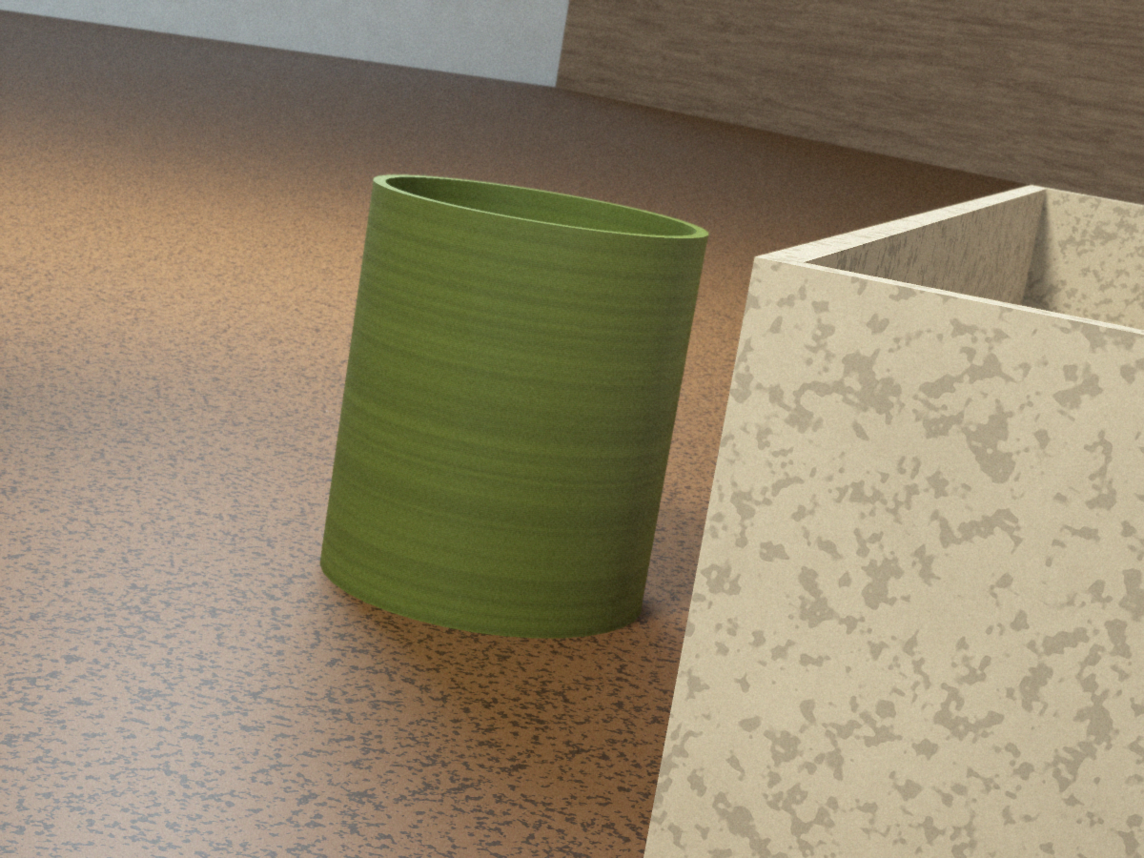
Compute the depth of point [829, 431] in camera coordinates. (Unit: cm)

23.7 cm

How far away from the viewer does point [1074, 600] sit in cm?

23.1 cm

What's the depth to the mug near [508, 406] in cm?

43.6 cm

